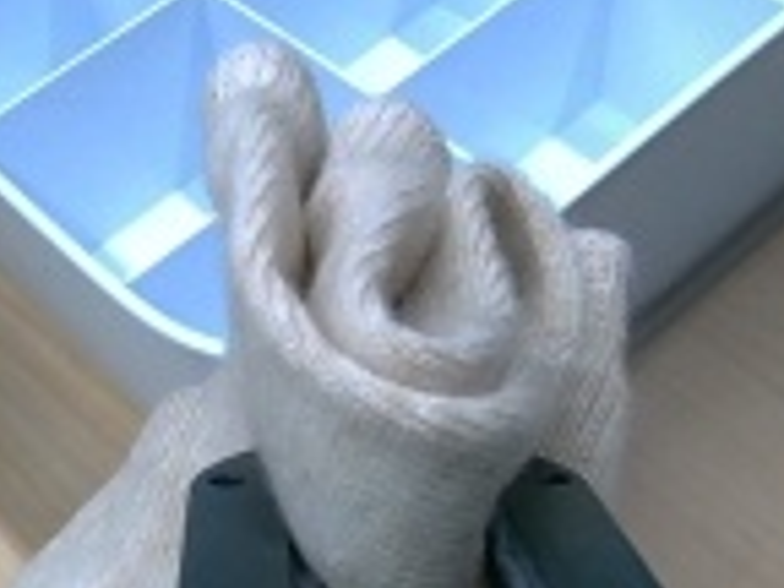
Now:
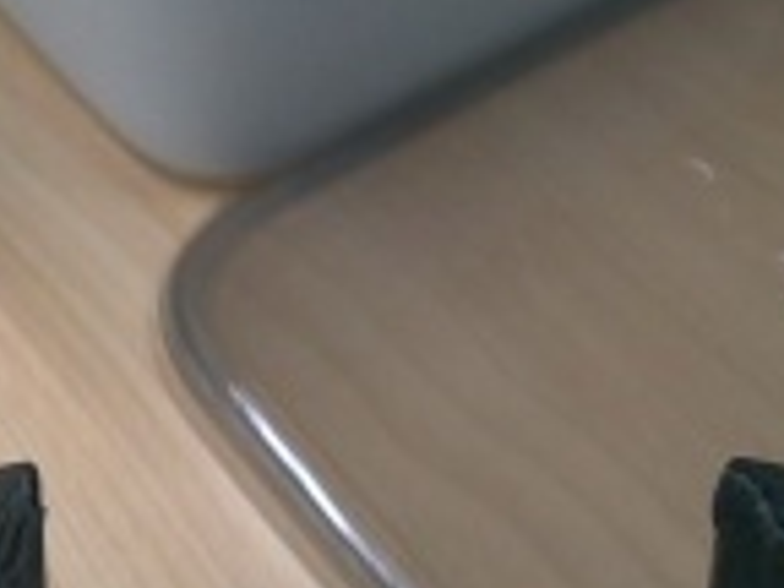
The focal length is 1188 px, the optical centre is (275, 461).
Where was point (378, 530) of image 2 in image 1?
out of view
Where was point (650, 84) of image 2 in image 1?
[750, 353]
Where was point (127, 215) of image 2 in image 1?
hidden
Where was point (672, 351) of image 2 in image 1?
out of view
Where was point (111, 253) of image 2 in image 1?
out of view
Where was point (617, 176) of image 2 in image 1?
[734, 467]
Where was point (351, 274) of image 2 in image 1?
out of view
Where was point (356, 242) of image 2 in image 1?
hidden
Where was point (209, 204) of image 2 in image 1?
hidden
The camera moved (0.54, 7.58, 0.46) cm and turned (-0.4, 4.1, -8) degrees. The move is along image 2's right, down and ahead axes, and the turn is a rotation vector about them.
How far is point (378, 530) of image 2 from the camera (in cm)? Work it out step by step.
Match in image 1: out of view, so can't triangulate
Depth by eye ~ 22.0 cm
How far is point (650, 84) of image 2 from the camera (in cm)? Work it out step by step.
Match in image 1: (750, 353)
Lens distortion: small
With the camera's turn undone = (750, 353) rotated by (0.4, -4.1, 8) degrees = (665, 407)
Shift in y = 407 - 84 = 323 px
Pixels from centre = 407 - 461 = -54 px
Depth = (focal length * move down - pixels from centre * move ahead) / shift = (1188 * 7.58 - (-54) * 0.46) / 323 = (9005.04 - (-24.84)) / 323 = 9029.88 / 323 = 28.0 cm
